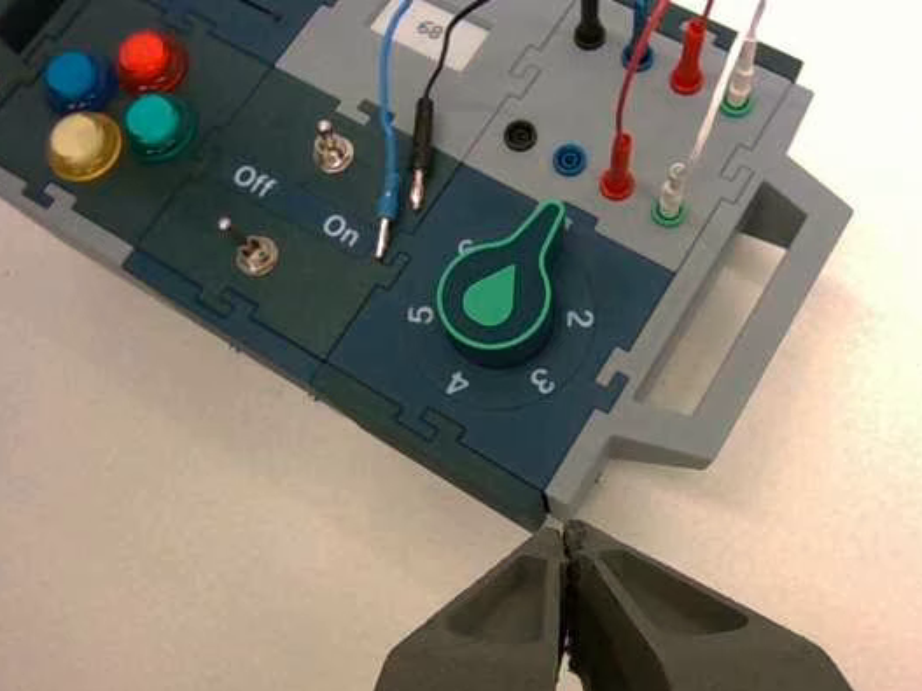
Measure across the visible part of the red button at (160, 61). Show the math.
Real size ~ 2.8 cm
Opposite edges: (118, 61), (186, 61)
Size in the image = 186 - 118 = 68 px
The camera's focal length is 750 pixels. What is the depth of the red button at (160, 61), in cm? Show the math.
Depth = focal length * real size / size in the image = 750 * 2.8 / 68 = 30.9 cm
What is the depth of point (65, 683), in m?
0.357
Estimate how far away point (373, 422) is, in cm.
28.5
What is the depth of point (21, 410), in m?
0.392
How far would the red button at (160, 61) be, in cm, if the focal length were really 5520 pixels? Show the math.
Depth = focal length * real size / size in the image = 5520 * 2.8 / 68 = 227.3 cm
